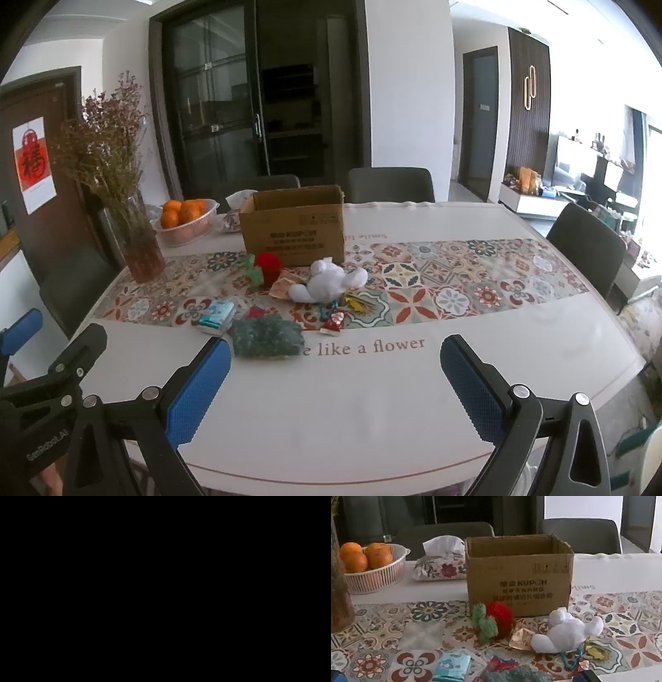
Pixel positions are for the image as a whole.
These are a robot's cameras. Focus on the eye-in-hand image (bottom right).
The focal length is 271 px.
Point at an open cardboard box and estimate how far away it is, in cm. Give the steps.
Pixel: (518, 577)
Edges: (465, 578), (573, 573)
Size in pixels = sqrt((573 - 465)^2 + (578 - 573)^2) = 108 px
True size ≈ 23.4 cm
Distance from the camera = focal length * true size / size in pixels = 271 * 23.4 / 108 = 58.7 cm
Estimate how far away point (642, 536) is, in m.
2.942
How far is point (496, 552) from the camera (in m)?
0.681
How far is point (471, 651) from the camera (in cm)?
52.8
